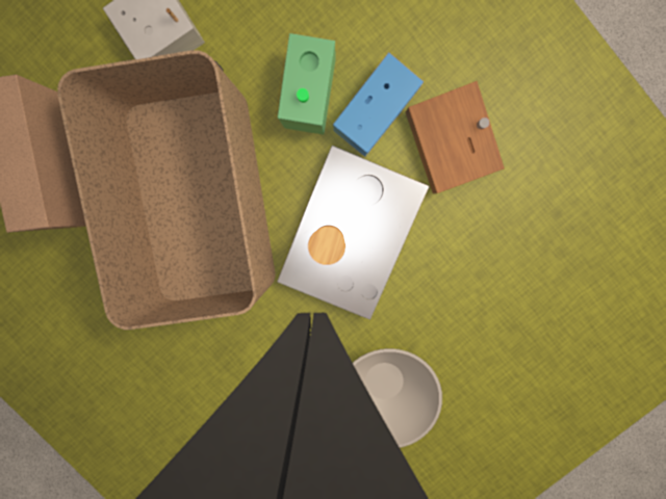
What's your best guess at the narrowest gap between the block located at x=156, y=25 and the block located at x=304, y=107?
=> Approximately 11.8cm
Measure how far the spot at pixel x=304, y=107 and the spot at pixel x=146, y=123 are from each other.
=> Approximately 22.1cm
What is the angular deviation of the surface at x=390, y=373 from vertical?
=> Approximately 90 deg
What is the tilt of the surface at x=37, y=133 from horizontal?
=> Approximately 90 deg
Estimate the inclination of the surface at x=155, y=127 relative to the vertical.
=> Approximately 90 deg
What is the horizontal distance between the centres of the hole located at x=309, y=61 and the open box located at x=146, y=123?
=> Approximately 21.8cm
